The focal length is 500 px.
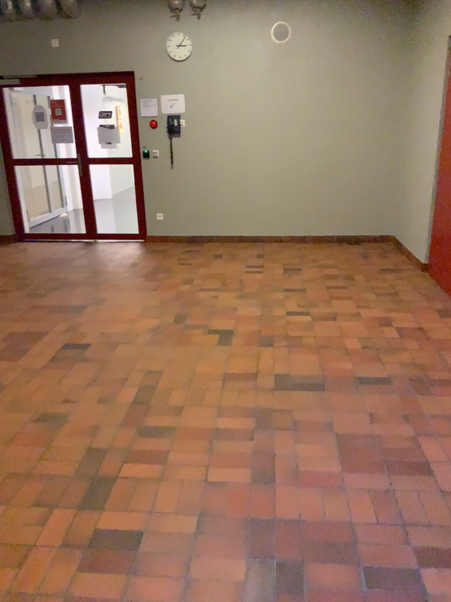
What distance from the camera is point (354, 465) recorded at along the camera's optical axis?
233 cm

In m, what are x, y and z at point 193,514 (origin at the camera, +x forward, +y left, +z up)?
(2.05, 0.13, -0.87)

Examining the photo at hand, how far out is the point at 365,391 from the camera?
2950 mm

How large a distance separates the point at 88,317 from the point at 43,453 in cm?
183

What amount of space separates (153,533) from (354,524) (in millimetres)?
789

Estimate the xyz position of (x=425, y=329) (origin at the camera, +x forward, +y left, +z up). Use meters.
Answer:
(3.79, -1.50, -0.22)

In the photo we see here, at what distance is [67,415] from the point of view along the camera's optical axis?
9.07 ft

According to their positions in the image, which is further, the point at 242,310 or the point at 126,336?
the point at 242,310

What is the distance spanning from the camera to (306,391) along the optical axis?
9.74ft

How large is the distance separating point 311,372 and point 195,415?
851mm

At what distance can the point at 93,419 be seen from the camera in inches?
107

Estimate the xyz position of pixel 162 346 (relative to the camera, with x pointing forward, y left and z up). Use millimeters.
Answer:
(3588, 450, -322)

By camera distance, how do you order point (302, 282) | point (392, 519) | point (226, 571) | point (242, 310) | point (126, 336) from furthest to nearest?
1. point (302, 282)
2. point (242, 310)
3. point (126, 336)
4. point (392, 519)
5. point (226, 571)

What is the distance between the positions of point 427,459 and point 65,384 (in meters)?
2.07

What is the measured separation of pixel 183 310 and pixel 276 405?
165 cm

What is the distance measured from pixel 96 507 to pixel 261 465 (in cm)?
75

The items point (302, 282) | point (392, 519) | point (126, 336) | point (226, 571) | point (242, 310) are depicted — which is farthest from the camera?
point (302, 282)

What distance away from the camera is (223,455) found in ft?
7.92

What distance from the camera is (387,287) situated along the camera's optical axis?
472 cm

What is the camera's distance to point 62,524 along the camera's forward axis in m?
2.01

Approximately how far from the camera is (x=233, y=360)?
132 inches
